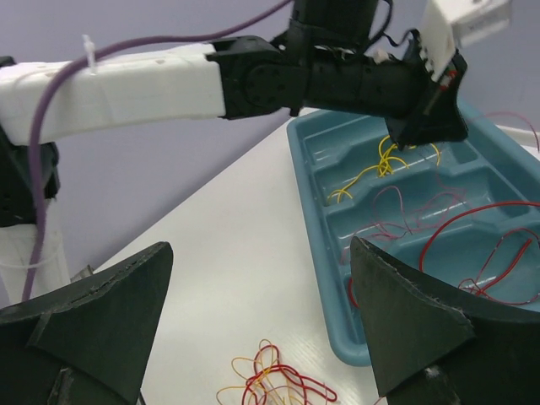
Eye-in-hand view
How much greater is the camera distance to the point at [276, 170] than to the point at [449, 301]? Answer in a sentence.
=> From the camera, the point at [276, 170] is more distant than the point at [449, 301] by 26.6 in.
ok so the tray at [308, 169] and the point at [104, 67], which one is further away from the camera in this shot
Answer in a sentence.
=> Comparing how far the tray at [308, 169] and the point at [104, 67] are from the camera, the farther is the tray at [308, 169].
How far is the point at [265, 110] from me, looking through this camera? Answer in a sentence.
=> The point at [265, 110] has a depth from the camera of 11.8 in.
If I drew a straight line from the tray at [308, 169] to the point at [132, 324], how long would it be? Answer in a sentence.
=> The straight-line distance between the tray at [308, 169] and the point at [132, 324] is 20.3 in.
